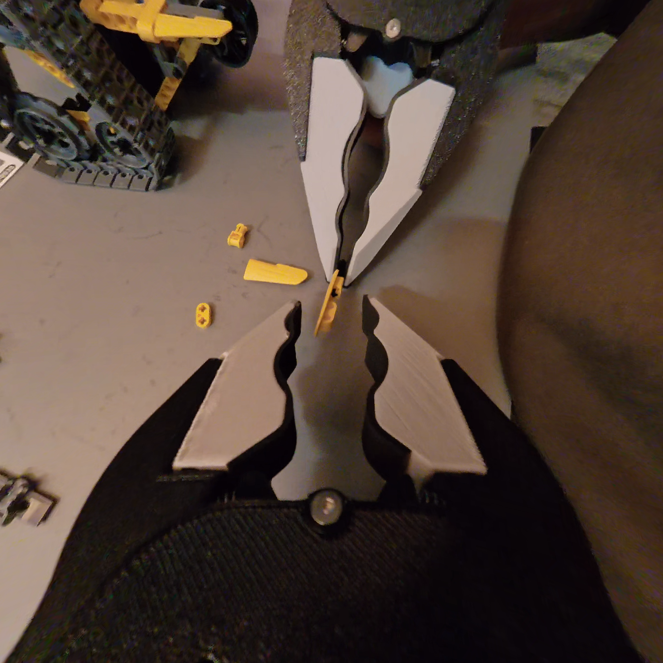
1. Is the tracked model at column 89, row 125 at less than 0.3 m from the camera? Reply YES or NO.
YES.
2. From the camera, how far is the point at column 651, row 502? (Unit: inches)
4.4 in.
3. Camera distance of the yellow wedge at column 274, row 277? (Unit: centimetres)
17.5 cm.
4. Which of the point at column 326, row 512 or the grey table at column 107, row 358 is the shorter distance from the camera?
The point at column 326, row 512.
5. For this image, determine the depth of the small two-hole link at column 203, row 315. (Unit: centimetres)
16.7 cm.
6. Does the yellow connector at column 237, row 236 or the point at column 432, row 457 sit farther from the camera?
The yellow connector at column 237, row 236.
